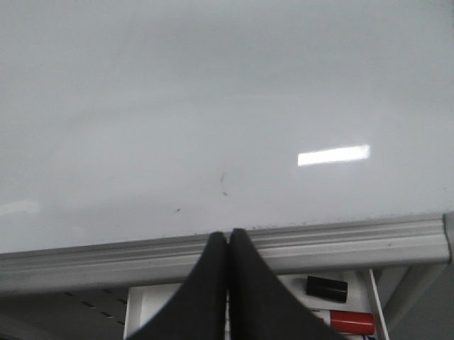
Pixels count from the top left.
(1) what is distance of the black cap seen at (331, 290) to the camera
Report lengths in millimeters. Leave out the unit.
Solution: 283
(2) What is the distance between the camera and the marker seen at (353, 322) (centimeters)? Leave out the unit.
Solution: 26.8
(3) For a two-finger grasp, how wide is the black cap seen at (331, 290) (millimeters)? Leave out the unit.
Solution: 15
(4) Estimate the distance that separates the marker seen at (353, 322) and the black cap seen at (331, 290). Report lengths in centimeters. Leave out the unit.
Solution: 2.7
